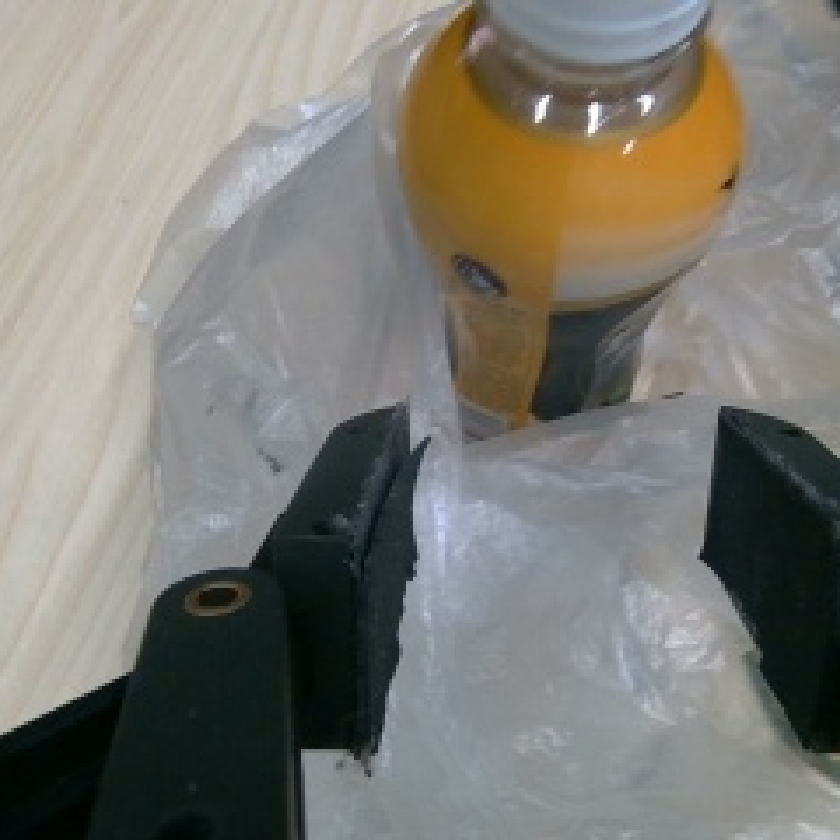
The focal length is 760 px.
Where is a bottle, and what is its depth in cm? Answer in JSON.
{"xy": [572, 124], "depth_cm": 10.7}
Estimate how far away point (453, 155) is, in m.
0.116
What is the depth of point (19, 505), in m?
0.228
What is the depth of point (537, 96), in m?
0.105
